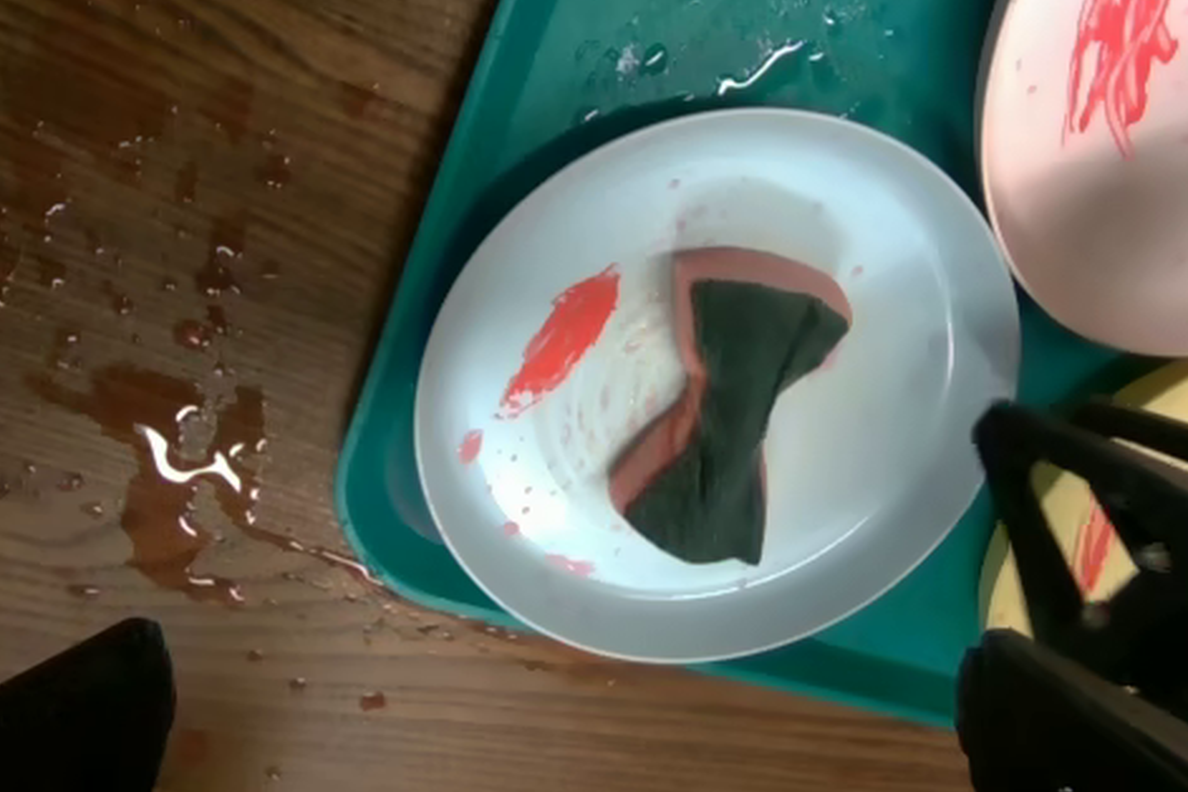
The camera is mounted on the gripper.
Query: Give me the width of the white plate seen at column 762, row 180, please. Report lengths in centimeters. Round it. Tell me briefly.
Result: Width-wise, the white plate seen at column 762, row 180 comes in at 18cm.
